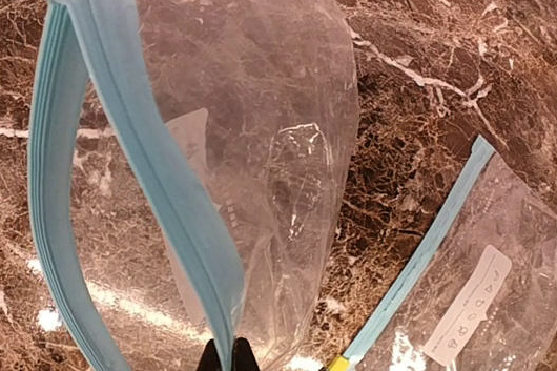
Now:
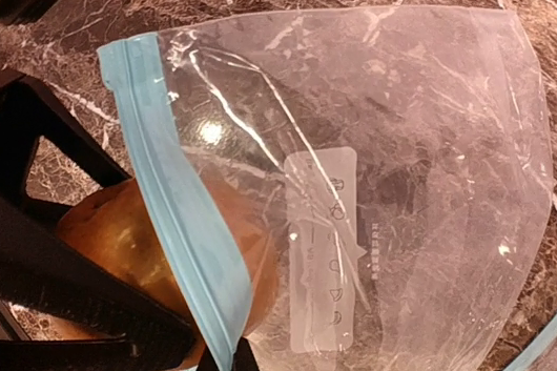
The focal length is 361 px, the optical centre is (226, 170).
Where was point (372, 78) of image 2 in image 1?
[183, 8]
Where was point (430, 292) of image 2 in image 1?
[297, 201]
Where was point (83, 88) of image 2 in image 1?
out of view
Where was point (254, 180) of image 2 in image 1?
[90, 142]
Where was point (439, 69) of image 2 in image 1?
out of view
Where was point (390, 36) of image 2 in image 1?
out of view
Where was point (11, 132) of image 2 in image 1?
out of view
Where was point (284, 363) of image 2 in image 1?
[174, 311]
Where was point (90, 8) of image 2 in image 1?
out of view
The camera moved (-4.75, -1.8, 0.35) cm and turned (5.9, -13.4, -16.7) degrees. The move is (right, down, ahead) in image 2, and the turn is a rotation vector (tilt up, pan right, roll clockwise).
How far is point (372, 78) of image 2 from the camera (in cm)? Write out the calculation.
Match in image 1: (183, 8)
Lens distortion: too large to triangulate
Depth by eye ~ 22.9 cm
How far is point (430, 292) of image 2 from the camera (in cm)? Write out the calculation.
Match in image 1: (297, 201)
Lens distortion: too large to triangulate
Depth by eye ~ 19.2 cm
